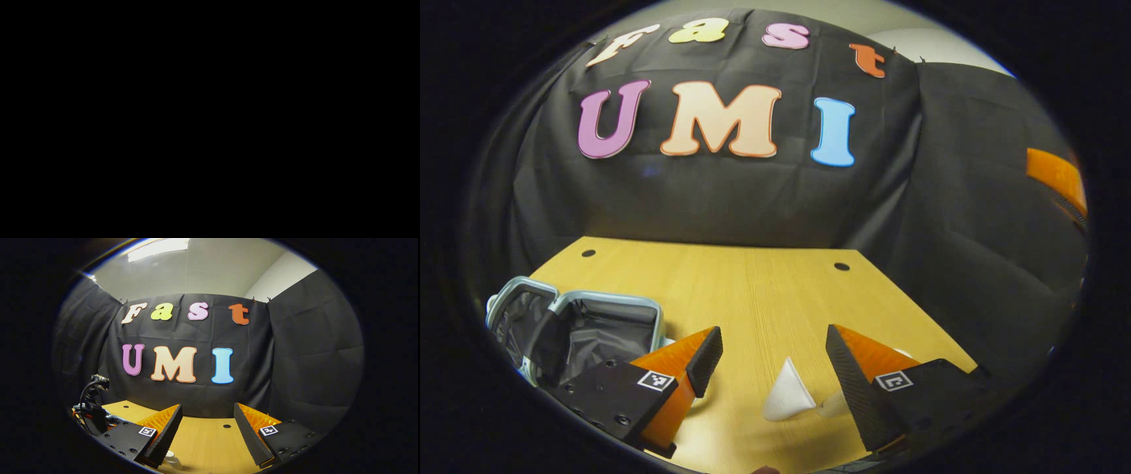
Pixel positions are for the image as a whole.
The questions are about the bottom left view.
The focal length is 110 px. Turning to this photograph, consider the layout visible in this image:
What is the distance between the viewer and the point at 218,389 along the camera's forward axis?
804 mm

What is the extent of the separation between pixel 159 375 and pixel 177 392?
0.711ft

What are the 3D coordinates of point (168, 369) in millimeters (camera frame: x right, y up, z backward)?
(-329, -100, -803)

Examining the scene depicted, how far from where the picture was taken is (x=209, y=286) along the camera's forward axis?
188.5 centimetres

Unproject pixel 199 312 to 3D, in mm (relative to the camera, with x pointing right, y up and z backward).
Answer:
(-89, 513, -929)

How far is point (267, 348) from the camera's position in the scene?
87.7 cm

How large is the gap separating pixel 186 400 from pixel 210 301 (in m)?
1.093

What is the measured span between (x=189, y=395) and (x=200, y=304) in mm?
973

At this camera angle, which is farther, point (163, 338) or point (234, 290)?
point (234, 290)

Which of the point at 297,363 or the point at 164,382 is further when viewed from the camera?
the point at 164,382

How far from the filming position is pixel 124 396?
0.729 m

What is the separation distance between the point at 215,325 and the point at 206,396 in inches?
27.40

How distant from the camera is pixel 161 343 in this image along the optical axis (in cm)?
83.6

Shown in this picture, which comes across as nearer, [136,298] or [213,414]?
[213,414]

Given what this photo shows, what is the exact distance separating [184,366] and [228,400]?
474 millimetres

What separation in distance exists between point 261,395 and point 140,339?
4.199 feet

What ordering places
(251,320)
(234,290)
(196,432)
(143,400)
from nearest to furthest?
(196,432) → (143,400) → (251,320) → (234,290)

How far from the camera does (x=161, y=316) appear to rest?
0.898 meters

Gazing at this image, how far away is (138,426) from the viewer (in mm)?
66

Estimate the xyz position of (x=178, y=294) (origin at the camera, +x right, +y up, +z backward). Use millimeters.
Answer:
(-359, 847, -979)

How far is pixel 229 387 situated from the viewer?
0.807 m

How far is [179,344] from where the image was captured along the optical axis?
0.850 metres

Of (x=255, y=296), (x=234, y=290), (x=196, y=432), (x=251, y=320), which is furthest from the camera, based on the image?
(x=234, y=290)
